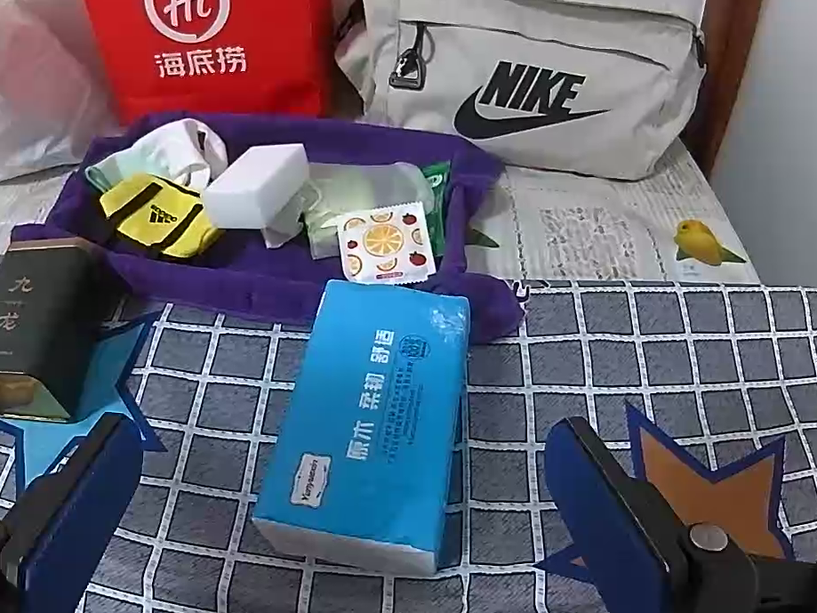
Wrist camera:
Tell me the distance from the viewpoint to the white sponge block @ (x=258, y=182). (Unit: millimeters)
384 millimeters or so.
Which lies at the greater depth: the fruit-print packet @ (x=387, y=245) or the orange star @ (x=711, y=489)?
The fruit-print packet, I'd say.
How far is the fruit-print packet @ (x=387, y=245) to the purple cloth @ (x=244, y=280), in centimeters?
Straight line: 10.4 centimeters.
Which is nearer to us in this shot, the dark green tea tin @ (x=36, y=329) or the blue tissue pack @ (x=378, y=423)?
That's the blue tissue pack.
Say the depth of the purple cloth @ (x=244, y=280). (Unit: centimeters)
36.5 centimeters from the camera.
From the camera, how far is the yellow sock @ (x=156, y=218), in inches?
16.7 inches from the camera.
